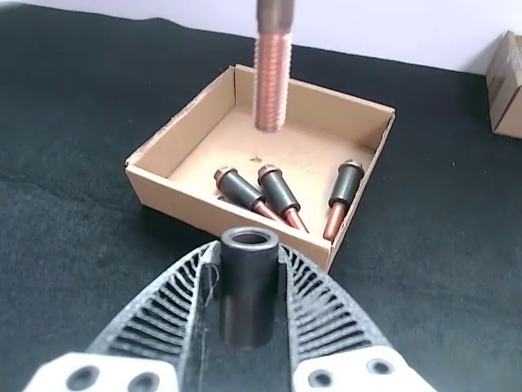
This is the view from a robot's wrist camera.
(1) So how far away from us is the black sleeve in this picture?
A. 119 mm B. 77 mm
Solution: A.
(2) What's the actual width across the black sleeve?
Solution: 18 mm
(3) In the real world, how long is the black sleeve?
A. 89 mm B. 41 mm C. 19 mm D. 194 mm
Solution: B.
